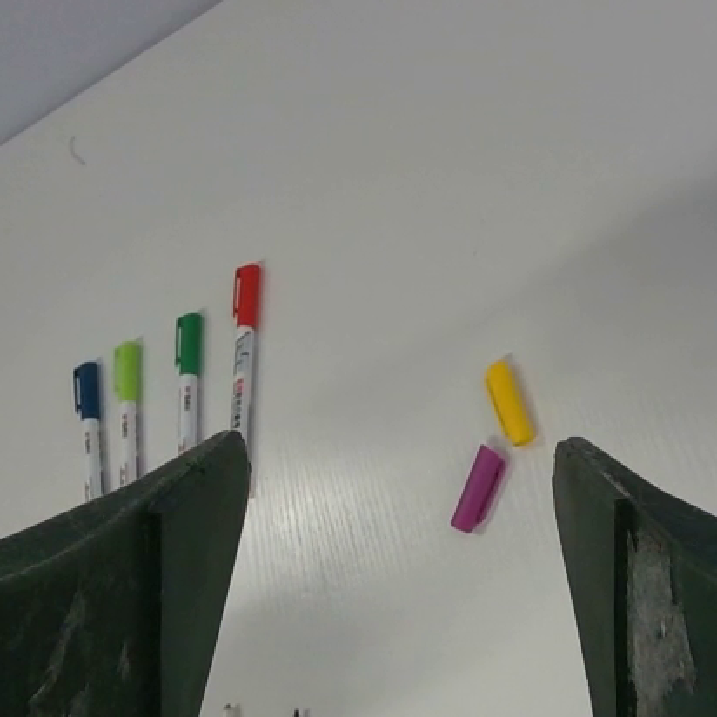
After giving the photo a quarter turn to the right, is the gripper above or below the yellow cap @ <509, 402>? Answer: above
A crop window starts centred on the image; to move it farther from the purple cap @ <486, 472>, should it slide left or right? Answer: left
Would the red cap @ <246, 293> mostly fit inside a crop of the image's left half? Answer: yes
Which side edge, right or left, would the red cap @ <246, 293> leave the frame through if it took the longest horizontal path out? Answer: right
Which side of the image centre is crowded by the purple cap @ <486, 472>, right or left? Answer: right
